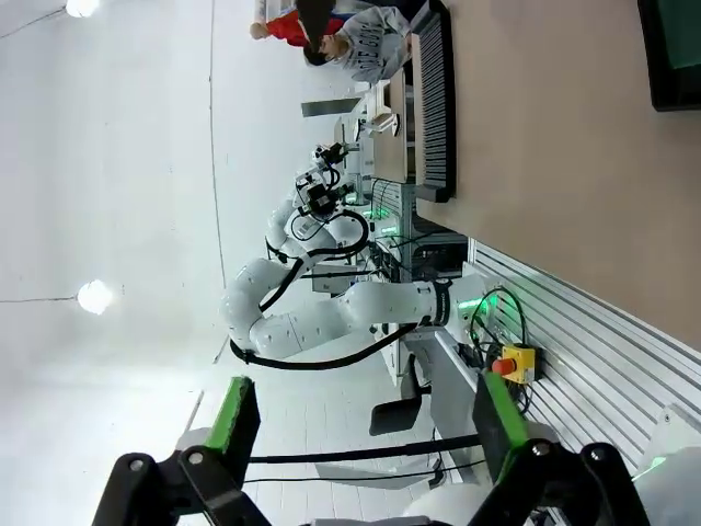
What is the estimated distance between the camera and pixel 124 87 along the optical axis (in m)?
4.344

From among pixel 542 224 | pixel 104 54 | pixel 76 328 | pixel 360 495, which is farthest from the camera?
pixel 76 328

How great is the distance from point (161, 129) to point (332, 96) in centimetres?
237.8

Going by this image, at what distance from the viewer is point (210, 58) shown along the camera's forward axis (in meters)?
4.519

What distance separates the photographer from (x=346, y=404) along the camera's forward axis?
13.204ft

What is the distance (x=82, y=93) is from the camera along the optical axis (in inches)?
165.23

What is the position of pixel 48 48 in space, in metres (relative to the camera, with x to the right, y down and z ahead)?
(-4.383, -3.220, 3.790)

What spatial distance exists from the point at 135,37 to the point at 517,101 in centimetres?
562.8

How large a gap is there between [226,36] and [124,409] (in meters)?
4.775

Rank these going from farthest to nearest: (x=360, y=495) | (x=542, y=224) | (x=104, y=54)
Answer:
(x=104, y=54) → (x=360, y=495) → (x=542, y=224)

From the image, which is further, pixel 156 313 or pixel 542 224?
pixel 156 313

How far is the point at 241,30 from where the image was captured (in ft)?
14.609

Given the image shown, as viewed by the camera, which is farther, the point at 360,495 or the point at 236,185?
the point at 236,185

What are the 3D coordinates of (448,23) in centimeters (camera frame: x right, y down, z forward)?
(21.7, -55.7, 74.8)

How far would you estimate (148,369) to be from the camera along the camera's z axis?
14.760 feet

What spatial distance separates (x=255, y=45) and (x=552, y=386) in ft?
17.435

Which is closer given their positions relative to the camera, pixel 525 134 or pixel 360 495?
pixel 525 134

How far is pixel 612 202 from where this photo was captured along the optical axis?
0.366m

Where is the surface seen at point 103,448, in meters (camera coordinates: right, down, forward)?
(-2.357, 1.681, 2.956)

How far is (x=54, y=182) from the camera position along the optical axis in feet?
14.622

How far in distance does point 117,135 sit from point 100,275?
6.786 ft

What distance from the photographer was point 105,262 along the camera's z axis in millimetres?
5027

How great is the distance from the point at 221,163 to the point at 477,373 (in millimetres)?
4838
